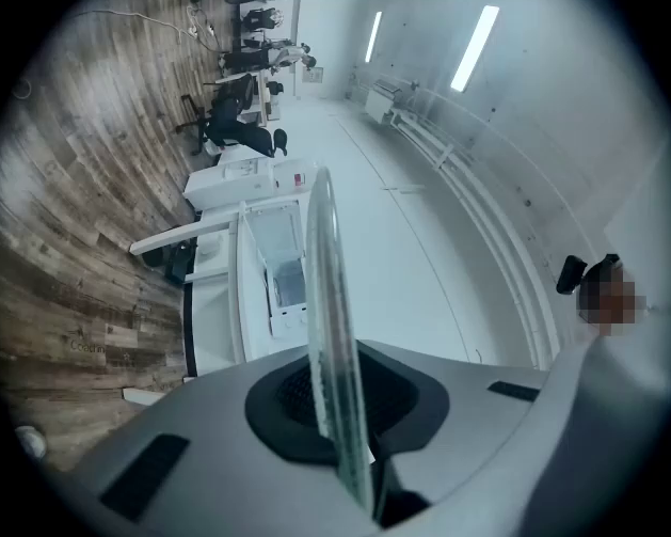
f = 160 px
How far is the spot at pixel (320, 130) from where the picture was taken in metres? 2.36 meters.
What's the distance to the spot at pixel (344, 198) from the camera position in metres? 1.65 meters.
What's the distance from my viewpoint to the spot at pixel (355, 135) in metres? 2.38 meters.
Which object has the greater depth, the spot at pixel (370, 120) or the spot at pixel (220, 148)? The spot at pixel (370, 120).
